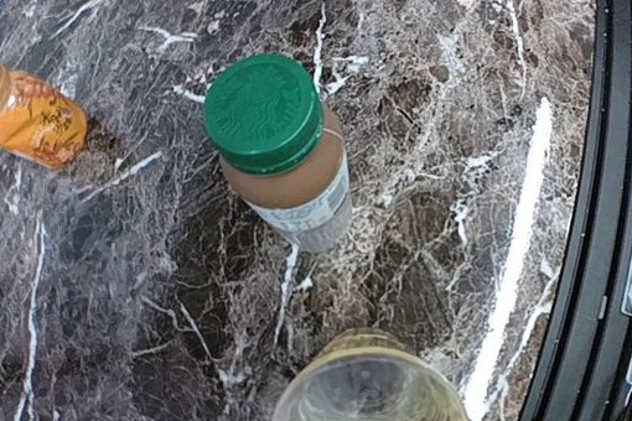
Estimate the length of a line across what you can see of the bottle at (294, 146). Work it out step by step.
True size ≈ 4.9 cm
Endpoints: (233, 188), (338, 118)
Apparent size = sqrt((338 - 233)^2 + (188 - 118)^2) = 126 px
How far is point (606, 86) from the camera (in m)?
0.31
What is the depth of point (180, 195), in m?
0.30
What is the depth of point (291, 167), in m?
0.14
